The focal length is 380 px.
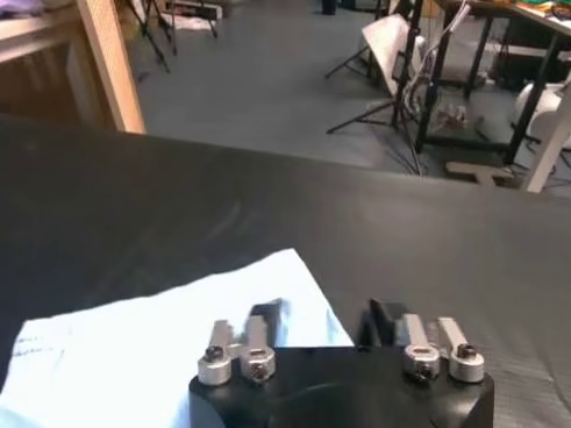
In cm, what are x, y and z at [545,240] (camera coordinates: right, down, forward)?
(20.2, 2.0, 28.1)

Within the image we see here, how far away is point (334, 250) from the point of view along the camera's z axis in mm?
270

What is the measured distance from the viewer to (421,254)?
0.881 feet

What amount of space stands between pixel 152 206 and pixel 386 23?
3.01 meters

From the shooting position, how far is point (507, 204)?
0.32 metres

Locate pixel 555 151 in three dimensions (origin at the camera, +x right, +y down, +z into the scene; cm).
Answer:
(93.9, -21.6, 126.7)

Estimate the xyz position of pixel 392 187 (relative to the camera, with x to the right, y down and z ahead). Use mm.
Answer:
(95, -23, 335)

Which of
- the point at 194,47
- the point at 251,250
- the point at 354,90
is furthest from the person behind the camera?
the point at 194,47

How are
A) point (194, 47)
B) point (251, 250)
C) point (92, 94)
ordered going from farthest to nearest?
1. point (194, 47)
2. point (92, 94)
3. point (251, 250)

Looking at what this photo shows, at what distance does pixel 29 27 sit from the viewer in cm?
80.4

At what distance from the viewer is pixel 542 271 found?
0.835 feet

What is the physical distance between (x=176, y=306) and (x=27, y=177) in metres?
0.19

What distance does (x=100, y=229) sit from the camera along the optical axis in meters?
0.28

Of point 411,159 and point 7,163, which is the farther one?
point 411,159

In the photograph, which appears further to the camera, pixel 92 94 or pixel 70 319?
pixel 92 94

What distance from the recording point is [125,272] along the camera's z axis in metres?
0.25

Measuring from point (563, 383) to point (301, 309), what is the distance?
151 millimetres

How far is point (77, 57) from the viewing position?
98.2 cm

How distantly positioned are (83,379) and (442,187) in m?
0.30

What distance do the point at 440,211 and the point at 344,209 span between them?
8.0cm

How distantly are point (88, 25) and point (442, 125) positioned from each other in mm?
2060

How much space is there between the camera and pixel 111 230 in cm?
28.3

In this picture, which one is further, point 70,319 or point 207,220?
point 207,220
